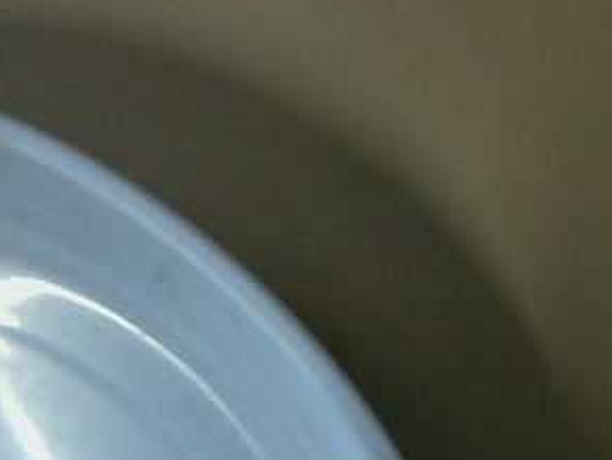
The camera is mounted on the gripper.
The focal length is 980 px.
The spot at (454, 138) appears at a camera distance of 5.4 in.
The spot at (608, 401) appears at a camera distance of 5.4 in.
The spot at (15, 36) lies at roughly 5.9 in from the camera.
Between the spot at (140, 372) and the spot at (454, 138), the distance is 2.4 in.
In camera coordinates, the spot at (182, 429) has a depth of 6.1 in.
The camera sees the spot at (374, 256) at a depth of 5.6 in.
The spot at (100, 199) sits 5.7 in from the camera.
